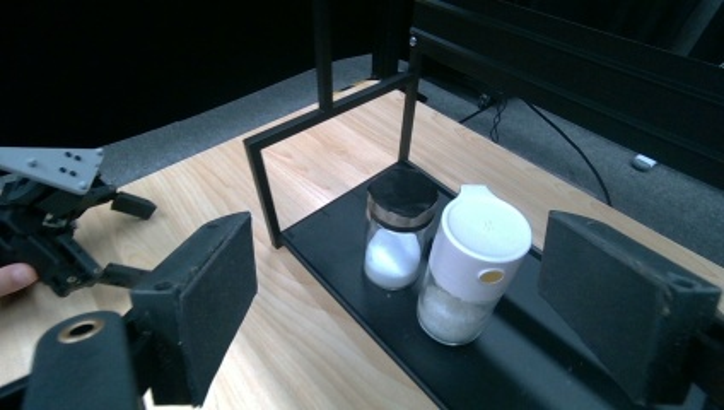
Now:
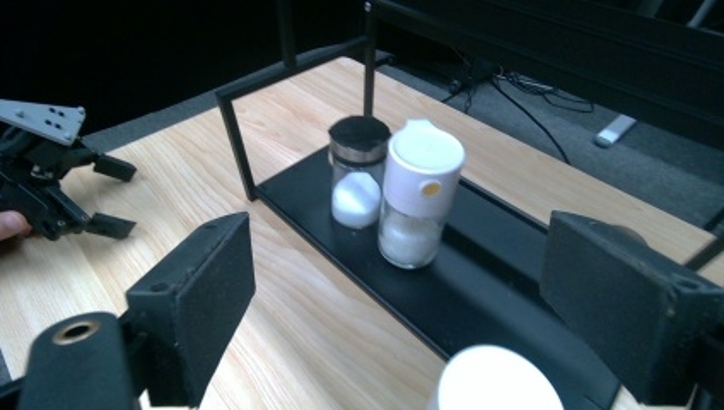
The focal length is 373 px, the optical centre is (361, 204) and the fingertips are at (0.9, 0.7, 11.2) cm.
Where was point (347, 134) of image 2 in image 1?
[390, 194]
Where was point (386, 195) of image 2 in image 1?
[433, 269]
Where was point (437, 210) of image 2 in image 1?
[494, 296]
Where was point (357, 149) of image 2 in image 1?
[401, 214]
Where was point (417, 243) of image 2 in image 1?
[465, 323]
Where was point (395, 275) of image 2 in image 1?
[434, 351]
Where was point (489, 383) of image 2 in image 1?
out of view
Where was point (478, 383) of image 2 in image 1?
out of view
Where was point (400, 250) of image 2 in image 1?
[444, 327]
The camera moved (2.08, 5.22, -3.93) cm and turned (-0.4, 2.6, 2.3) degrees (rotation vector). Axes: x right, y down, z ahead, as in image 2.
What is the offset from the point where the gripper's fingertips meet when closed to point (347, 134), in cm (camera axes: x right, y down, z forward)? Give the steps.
Match in image 1: (390, 194)
Lens distortion: small
Corrected for the turn = (390, 194) rotated by (0.4, -2.6, -2.3) degrees = (373, 191)
Parallax in y = 191 - 134 = 57 px
Pixels from centre = 191 - 204 = -13 px
Depth = (focal length · move down - pixels from centre · move ahead) / parallax = (373 · 5.22 - (-13) · (-3.93)) / 57 = (1947.06 - 51.09) / 57 = 1895.97 / 57 = 33.3 cm
Right of the camera = (x - centre x) · depth / focal length = (347 - 361) · 33.3 / 373 = -1.2 cm
Down from the camera = (y - centre y) · depth / focal length = (134 - 204) · 33.3 / 373 = -6.2 cm
From the fingertips = (right, down, depth) - fingertips = (-1.2, -6.2, 33.3) - (0.9, 0.7, 11.2) = (-2.1, -6.9, 22.1) cm
Between the fingers? no
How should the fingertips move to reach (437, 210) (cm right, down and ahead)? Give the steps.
Match in image 1: (494, 296)
Lens distortion: small
Corrected for the turn = (494, 296) rotated by (0.4, -2.6, -2.3) degrees = (478, 287)
Parallax in y = 287 - 210 = 77 px
Pixels from centre = 287 - 204 = 83 px
Depth = (focal length · move down - pixels from centre · move ahead) / parallax = (373 · 5.22 - 83 · (-3.93)) / 77 = (1947.06 - (-326.19)) / 77 = 2273.25 / 77 = 29.5 cm
Right of the camera = (x - centre x) · depth / focal length = (437 - 361) · 29.5 / 373 = 6.0 cm
Down from the camera = (y - centre y) · depth / focal length = (210 - 204) · 29.5 / 373 = 0.5 cm
From the fingertips = (right, down, depth) - fingertips = (6.0, 0.5, 29.5) - (0.9, 0.7, 11.2) = (5.1, -0.2, 18.3) cm
Between the fingers? no
